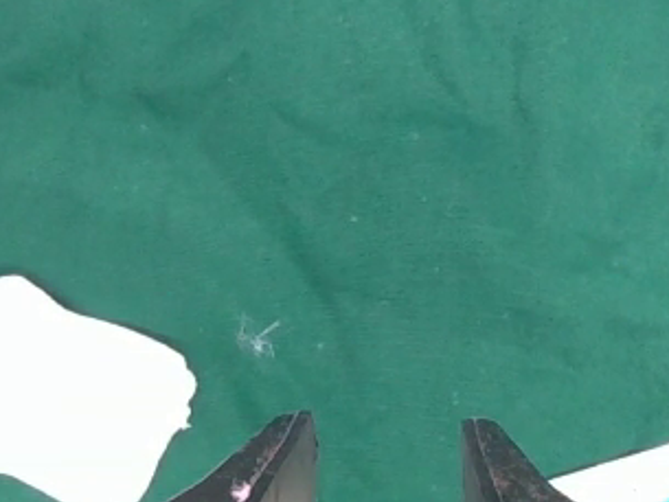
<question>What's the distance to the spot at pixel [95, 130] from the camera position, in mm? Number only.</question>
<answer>244</answer>
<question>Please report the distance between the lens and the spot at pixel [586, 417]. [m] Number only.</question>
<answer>0.278</answer>
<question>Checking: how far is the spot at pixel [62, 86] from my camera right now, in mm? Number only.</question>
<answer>241</answer>
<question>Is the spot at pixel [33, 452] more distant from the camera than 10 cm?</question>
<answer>yes</answer>
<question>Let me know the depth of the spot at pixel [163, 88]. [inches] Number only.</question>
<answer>9.6</answer>
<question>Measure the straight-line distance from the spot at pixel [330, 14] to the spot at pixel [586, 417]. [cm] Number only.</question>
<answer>15.1</answer>
